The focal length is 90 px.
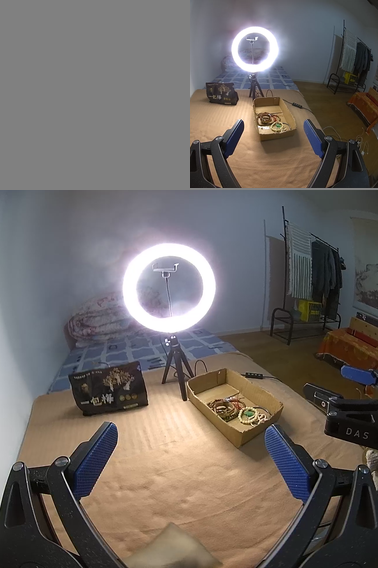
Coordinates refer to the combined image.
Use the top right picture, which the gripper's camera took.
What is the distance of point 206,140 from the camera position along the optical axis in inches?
9.86

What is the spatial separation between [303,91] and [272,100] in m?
1.131

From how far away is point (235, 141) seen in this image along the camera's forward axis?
0.248 feet

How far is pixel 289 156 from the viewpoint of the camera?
0.978 feet

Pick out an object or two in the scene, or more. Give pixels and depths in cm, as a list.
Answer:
- box [278, 135]: 33.6 cm

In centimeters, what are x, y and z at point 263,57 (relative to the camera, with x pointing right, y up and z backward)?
(-10.5, 19.5, -44.3)

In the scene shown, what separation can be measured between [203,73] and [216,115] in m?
0.622

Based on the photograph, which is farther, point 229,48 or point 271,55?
point 229,48

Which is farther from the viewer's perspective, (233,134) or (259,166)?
(259,166)

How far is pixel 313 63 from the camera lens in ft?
6.091

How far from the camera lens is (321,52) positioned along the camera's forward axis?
175.0cm

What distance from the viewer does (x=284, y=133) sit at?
0.344 meters

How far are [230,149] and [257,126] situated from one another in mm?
330

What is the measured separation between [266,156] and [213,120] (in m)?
0.344

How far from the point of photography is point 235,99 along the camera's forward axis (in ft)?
1.673

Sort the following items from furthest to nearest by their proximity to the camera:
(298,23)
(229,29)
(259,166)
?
(298,23) > (229,29) > (259,166)

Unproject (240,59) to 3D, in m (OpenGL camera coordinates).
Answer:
(-0.245, 0.201, -0.435)

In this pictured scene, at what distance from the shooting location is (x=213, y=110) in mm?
419
